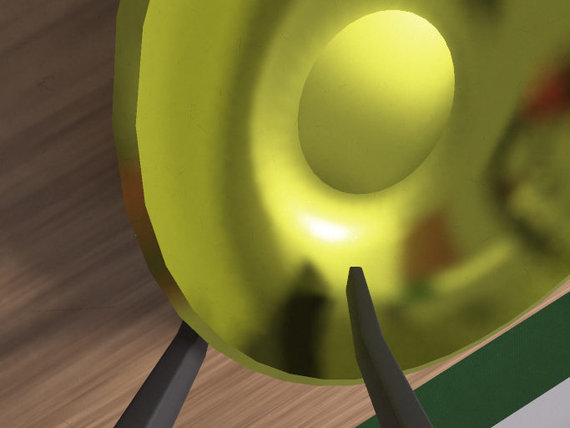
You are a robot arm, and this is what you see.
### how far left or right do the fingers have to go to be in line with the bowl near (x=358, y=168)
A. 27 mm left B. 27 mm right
B.

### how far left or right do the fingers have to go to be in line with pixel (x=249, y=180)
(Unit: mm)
10 mm left.

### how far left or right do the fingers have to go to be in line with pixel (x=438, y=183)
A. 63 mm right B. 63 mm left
A.

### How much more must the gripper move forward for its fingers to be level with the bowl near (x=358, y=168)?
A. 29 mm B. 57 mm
A.

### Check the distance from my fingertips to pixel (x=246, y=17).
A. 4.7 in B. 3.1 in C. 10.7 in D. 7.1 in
B.

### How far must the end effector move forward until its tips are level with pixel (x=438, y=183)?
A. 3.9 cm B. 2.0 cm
A.

